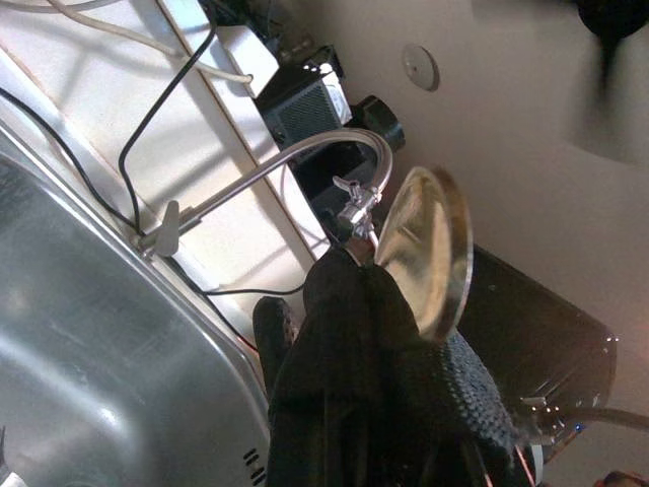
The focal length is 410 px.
Comparing the surface at 277,258 with the surface at 103,379, the object at greater depth is the surface at 277,258.
The surface at 179,317 sits 57.8 cm from the camera.
The z-distance from the camera to the surface at 31,375 is 46.4 cm.
The surface at 81,221 sits 44.6 cm from the camera.
The surface at 86,39 is at a depth of 44.0 cm.
